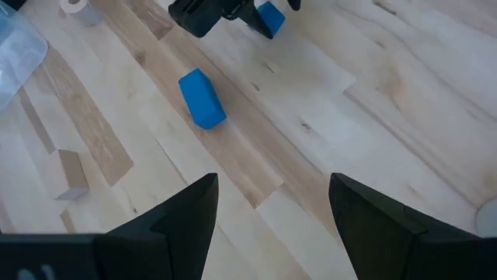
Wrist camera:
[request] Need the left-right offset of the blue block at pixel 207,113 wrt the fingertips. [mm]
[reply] 59 millimeters left
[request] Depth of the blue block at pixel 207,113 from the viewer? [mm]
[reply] 279 millimeters
